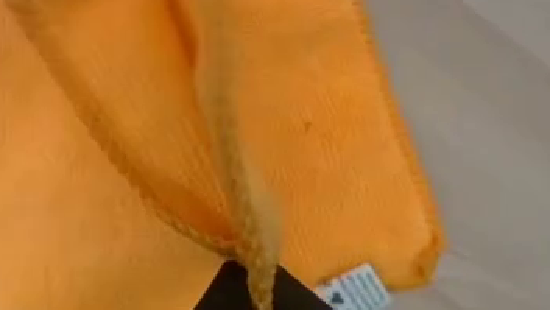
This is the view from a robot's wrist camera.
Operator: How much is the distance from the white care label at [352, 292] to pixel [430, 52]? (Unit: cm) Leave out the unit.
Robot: 9.4
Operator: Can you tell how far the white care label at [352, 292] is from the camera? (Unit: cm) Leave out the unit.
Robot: 17.6
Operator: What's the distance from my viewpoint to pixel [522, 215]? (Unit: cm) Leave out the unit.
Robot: 19.9
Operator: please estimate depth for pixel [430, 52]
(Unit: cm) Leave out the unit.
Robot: 20.1
